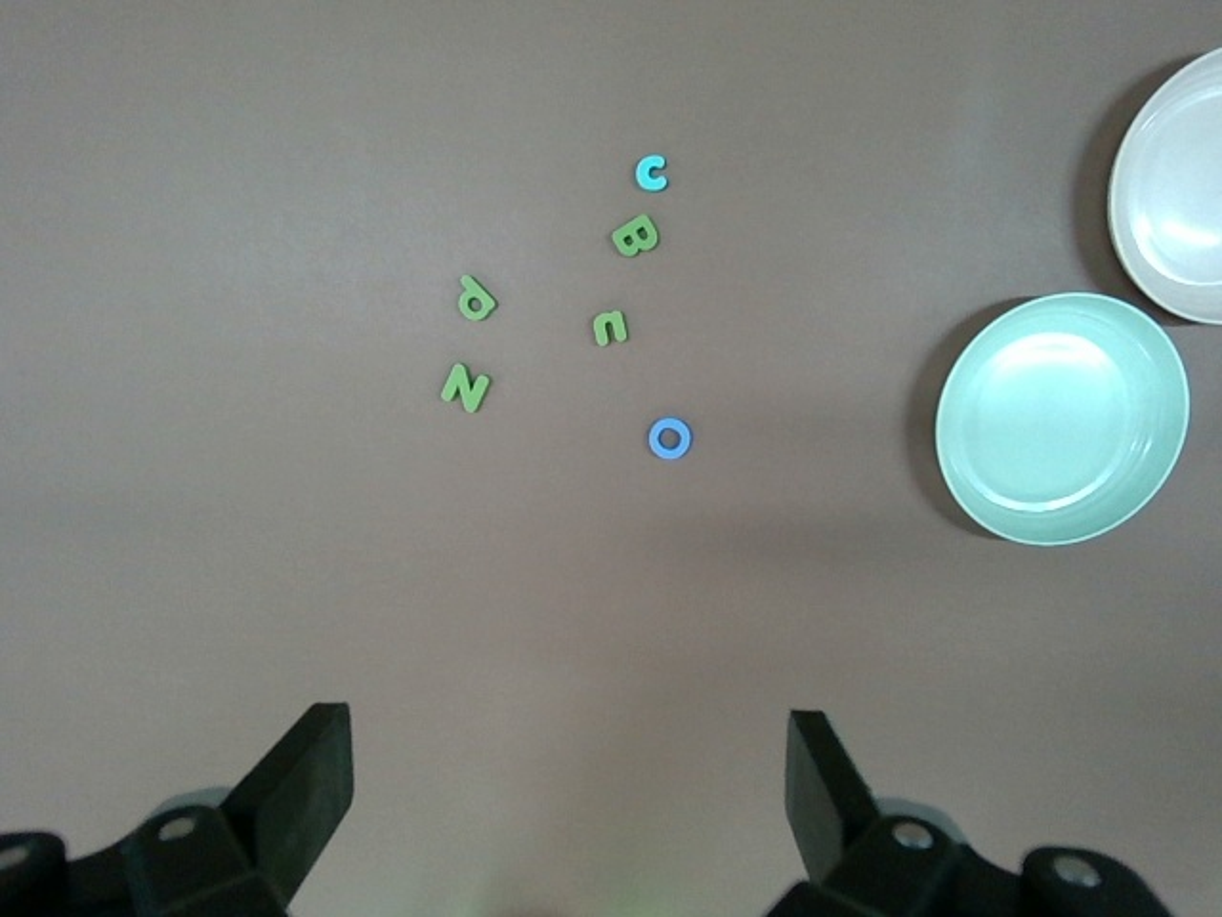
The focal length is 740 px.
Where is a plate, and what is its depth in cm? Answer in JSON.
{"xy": [1062, 409], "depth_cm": 59.1}
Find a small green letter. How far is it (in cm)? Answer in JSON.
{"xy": [461, 383], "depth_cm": 58.5}
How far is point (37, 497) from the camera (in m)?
0.601
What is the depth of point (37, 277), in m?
0.568
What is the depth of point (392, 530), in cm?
60.9
